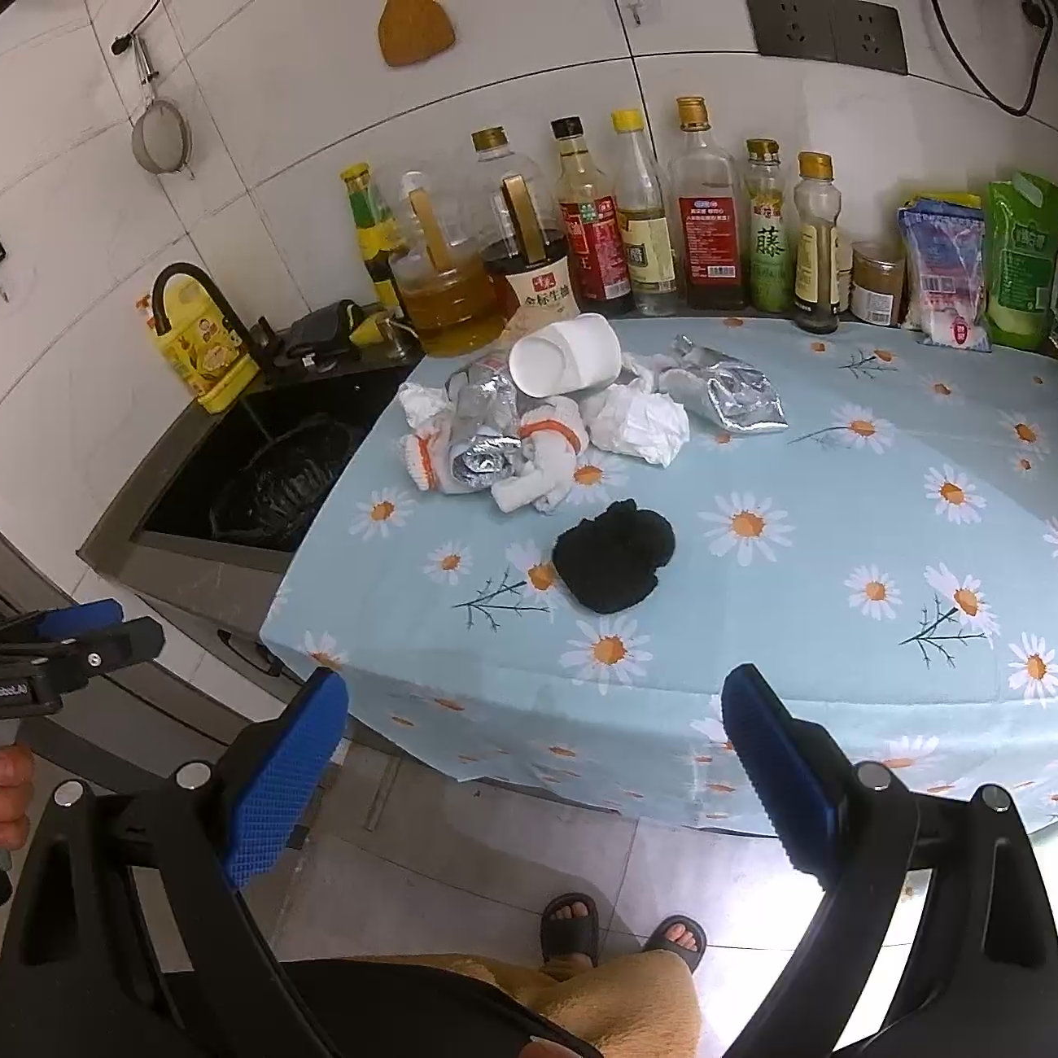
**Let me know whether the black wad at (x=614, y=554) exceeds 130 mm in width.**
Nope

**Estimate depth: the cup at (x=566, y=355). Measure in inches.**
Roughly 14.8 in.

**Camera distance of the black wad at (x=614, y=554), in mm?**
I'd say 293 mm.

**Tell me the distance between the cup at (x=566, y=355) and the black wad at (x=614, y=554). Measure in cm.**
It comes to 17.6 cm.

